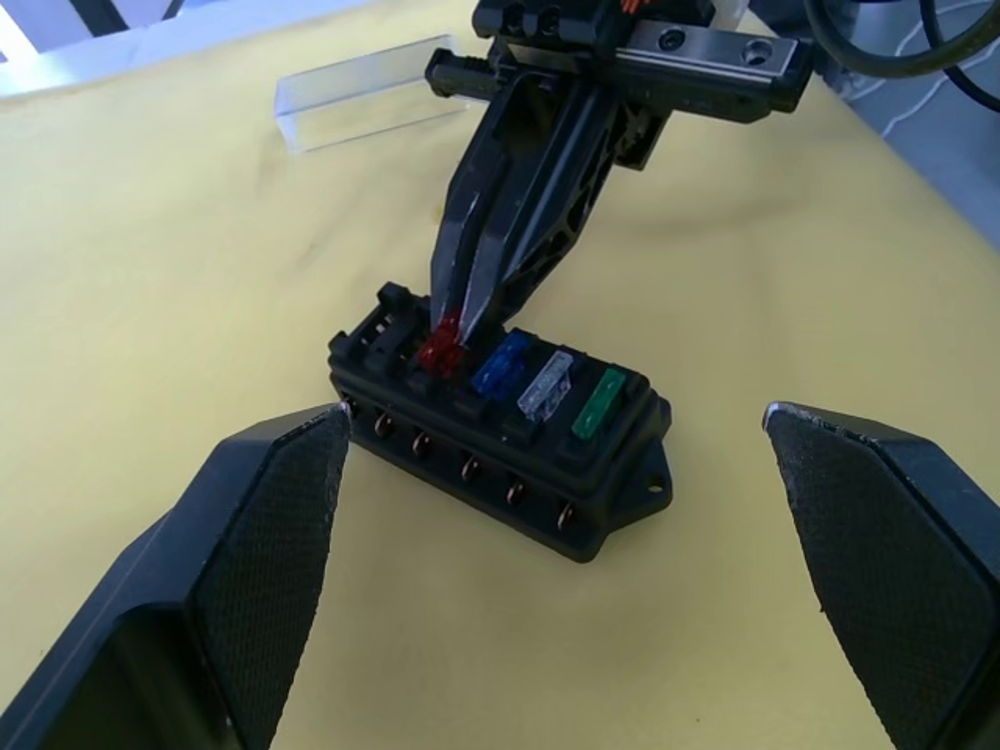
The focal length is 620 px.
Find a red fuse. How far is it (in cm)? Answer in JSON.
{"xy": [442, 352], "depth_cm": 16.1}
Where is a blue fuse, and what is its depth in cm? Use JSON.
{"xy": [502, 371], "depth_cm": 15.3}
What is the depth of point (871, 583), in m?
0.07
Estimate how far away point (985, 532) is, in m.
0.06
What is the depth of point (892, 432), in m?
0.08
